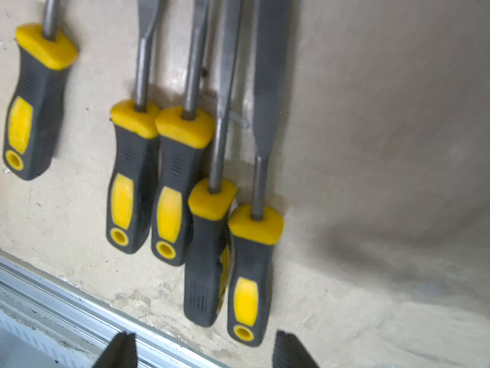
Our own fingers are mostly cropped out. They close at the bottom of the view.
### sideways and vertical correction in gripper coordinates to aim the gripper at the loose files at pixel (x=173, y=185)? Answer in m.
left: 0.011 metres, then up: 0.042 metres

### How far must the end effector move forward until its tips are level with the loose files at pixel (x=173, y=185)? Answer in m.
0.024 metres

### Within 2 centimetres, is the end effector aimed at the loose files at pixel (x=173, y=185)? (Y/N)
N

